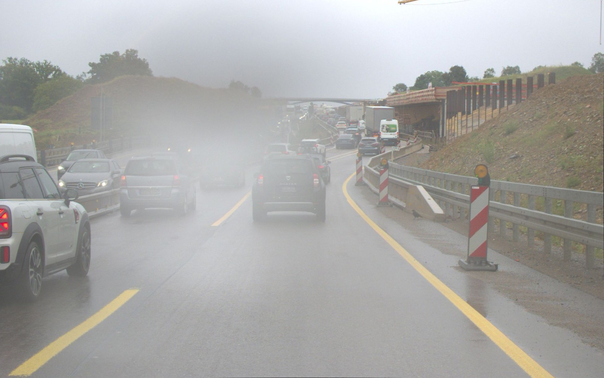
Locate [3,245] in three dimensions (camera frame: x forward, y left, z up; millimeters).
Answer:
(10653, 2929, -592)

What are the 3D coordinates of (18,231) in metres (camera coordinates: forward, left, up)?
(10.69, 2.79, -0.45)

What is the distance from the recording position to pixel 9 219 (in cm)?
1072

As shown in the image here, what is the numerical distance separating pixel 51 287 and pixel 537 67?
780 centimetres

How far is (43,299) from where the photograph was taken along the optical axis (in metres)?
10.7

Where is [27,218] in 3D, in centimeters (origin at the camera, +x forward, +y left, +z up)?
(1101, 279, -33)

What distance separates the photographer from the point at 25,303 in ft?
35.1

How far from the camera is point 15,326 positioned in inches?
416

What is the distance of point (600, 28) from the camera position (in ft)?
48.7

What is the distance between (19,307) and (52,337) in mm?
475

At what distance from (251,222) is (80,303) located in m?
14.9

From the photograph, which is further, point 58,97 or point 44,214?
point 44,214

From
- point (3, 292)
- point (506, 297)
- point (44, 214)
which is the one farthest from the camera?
point (506, 297)

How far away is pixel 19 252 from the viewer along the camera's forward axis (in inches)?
422

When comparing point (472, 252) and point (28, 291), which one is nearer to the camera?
point (28, 291)

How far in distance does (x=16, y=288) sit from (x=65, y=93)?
1970 mm

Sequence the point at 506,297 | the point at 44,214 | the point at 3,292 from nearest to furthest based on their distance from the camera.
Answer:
the point at 3,292, the point at 44,214, the point at 506,297

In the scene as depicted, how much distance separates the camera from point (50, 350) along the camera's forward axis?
8.89m

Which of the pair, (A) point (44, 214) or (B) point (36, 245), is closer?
(B) point (36, 245)

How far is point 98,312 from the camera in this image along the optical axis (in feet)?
36.0

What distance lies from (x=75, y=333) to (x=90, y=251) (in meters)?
0.86

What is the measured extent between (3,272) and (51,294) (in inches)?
20.2

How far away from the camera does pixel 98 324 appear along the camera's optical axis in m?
10.5
